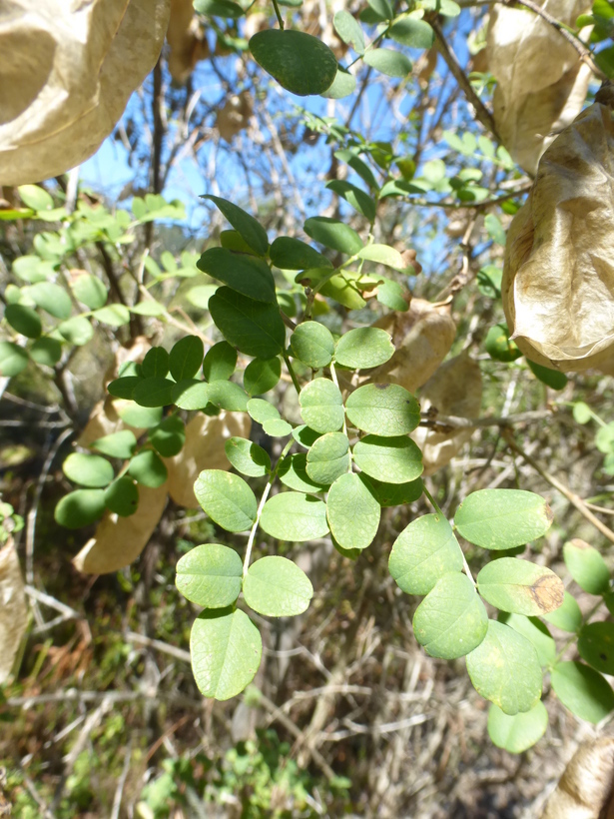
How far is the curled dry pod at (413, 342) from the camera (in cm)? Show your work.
Edges: (412, 298), (412, 393)
Real size ≈ 3.1 cm
Size in pixels = 393 − 298 = 95 px
Focal length ≈ 580 px
Distance from the camera = focal length × real size / size in pixels = 580 × 3.1 / 95 = 18.9 cm
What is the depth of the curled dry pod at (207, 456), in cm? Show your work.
Edges: (238, 412), (178, 504)
Real size ≈ 4.0 cm
Size in pixels = √((238 − 178)² + (504 − 412)²) = 110 px
Distance from the camera = focal length × real size / size in pixels = 580 × 4.0 / 110 = 21.1 cm
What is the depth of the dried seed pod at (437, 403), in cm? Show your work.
Edges: (456, 355), (439, 469)
Real size ≈ 4.6 cm
Size in pixels = √((456 − 439)² + (469 − 355)²) = 115 px
Distance from the camera = focal length × real size / size in pixels = 580 × 4.6 / 115 = 23.2 cm
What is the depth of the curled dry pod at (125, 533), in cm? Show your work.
Edges: (166, 481), (100, 574)
Real size ≈ 4.4 cm
Size in pixels = √((166 − 100)² + (574 − 481)²) = 114 px
Distance from the camera = focal length × real size / size in pixels = 580 × 4.4 / 114 = 22.4 cm
